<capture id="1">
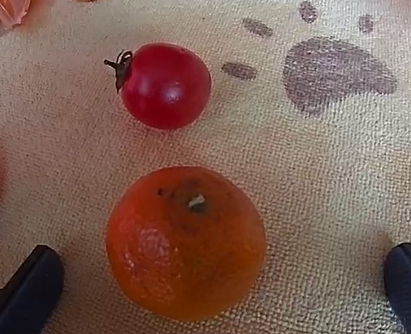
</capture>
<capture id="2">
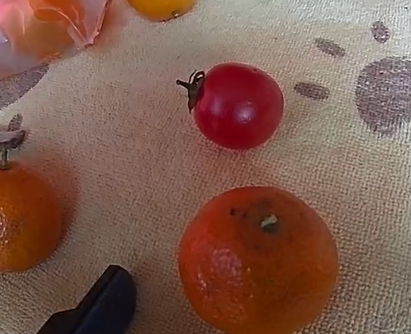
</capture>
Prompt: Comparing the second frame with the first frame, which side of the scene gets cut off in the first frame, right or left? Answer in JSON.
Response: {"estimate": "left"}

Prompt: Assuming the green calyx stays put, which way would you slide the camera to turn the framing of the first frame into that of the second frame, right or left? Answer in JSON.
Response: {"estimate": "left"}

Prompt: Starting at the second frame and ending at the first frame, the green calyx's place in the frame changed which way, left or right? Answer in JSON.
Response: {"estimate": "left"}

